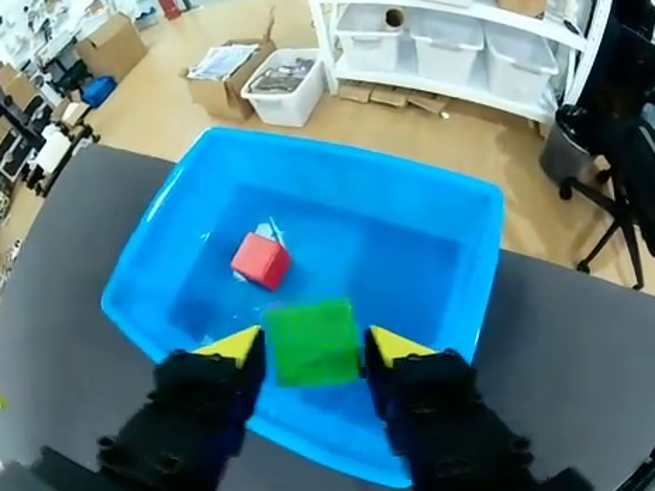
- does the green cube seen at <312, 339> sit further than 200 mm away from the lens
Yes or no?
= No.
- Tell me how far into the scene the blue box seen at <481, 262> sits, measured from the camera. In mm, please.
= 133
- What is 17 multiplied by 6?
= 17 multiplied by 6 is 102.
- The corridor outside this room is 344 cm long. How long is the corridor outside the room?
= 344 cm
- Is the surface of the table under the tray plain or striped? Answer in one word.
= Plain
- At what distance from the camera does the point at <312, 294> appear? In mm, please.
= 215
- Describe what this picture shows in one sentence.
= A gripper with two fingers holds a block over a plastic tub on a table, with another block inside the tub and shelves, bins and a chair in the room behind.
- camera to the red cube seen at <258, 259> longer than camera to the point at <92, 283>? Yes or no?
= No.
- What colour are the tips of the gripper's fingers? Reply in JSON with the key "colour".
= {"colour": "yellow"}
